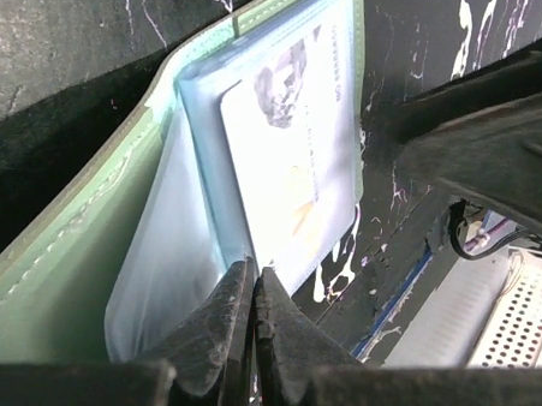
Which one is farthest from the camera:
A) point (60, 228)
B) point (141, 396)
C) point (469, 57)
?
point (469, 57)

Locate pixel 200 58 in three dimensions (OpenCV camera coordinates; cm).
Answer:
(-1.7, -3.5, 12.7)

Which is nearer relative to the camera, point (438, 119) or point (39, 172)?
point (39, 172)

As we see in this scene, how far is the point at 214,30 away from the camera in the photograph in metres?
0.13

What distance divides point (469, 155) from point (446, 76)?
14.7cm

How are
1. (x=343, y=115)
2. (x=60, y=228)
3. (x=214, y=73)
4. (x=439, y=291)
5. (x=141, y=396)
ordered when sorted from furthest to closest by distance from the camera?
(x=439, y=291) → (x=343, y=115) → (x=214, y=73) → (x=60, y=228) → (x=141, y=396)

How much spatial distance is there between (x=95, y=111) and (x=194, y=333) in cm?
5.3

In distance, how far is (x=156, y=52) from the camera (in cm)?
11.9

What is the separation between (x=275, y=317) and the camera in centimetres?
10.0

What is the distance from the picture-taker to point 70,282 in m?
0.11

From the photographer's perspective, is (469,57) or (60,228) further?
(469,57)

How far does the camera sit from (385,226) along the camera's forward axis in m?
0.29

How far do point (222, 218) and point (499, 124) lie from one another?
0.278 ft

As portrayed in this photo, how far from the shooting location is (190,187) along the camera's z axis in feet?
0.43

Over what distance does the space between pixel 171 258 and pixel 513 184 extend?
10.9cm

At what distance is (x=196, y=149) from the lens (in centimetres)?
12.9

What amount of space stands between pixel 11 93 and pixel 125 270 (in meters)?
0.04

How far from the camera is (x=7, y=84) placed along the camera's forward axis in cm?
9.3

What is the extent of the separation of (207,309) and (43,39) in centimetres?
6.0

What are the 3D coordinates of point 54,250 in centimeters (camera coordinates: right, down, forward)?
(-4.3, 0.9, 10.1)

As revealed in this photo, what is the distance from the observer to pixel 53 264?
4.01 inches

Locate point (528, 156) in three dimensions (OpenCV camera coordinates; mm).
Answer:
(78, -14, 158)

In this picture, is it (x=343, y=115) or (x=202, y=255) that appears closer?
(x=202, y=255)
